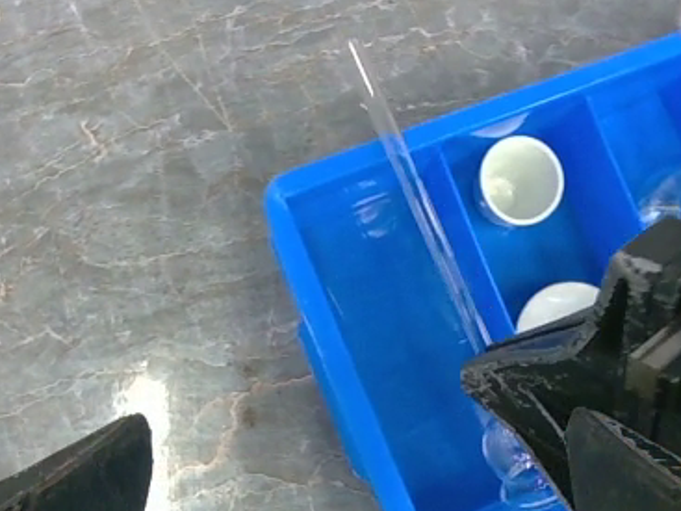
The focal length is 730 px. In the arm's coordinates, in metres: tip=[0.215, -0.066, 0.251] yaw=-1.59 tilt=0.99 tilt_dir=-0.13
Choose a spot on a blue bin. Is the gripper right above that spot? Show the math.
Blue bin: at (626, 119)
Spot straight below the gripper: (293, 422)
Error right in the picture: about 0.193 m
Error up in the picture: about 0.175 m
Picture right, in the arm's axes = (cos(yaw), sin(yaw)) = (cos(-1.59), sin(-1.59)) = (-0.019, -1.000)
Picture up, in the arm's axes = (-sin(yaw), cos(yaw)) = (1.000, -0.019)
Move = error right * picture right + error up * picture up = 0.193 * (-0.019, -1.000) + 0.175 * (1.000, -0.019) = (0.171, -0.196) m
Goal = tip + move = (0.215, -0.066) + (0.171, -0.196) = (0.386, -0.262) m
Length of the move = sqrt(0.171^2 + (-0.196)^2) = 0.260 m
Lined up (within 0.02 m)? 0.260 >= 0.02, so no
